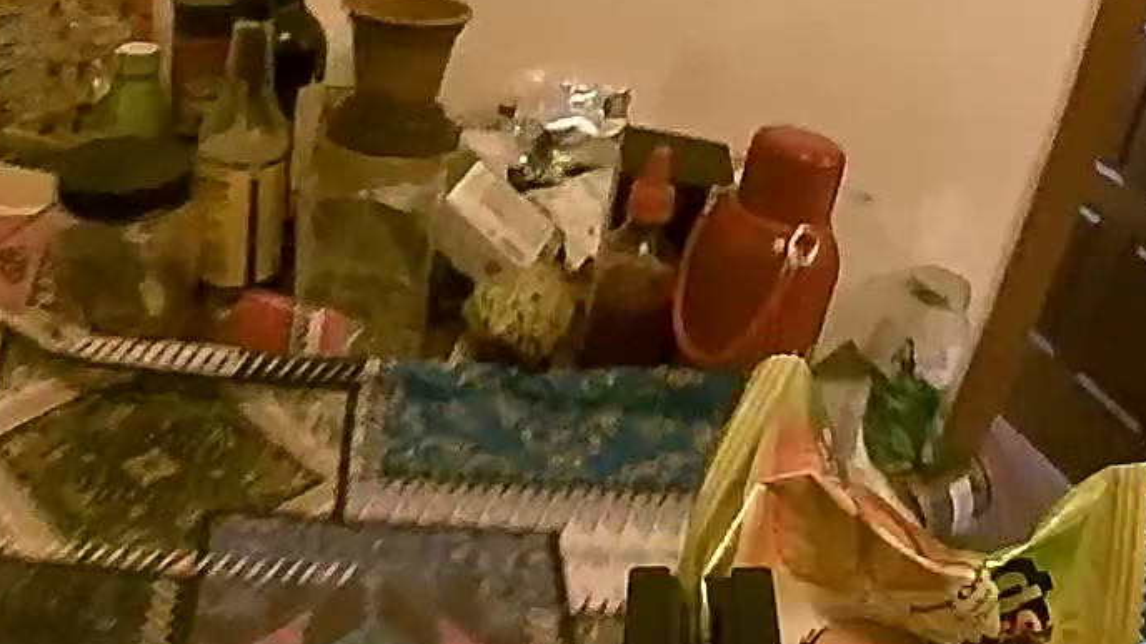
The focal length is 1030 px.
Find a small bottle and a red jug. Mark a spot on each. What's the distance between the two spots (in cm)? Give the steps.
Small bottle: at (247, 130), depth: about 63.3 cm
Red jug: at (755, 282), depth: about 64.6 cm
Offset across the image: about 35.6 cm
Depth offset = 64.6 - 63.3 = 1.3 cm
Straight-line distance = sqrt(offset across the image^2 + depth offset^2) = sqrt(35.6^2 + 1.3^2) = 35.6 cm
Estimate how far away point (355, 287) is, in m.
0.634
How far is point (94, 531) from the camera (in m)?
0.466
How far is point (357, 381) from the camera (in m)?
0.615
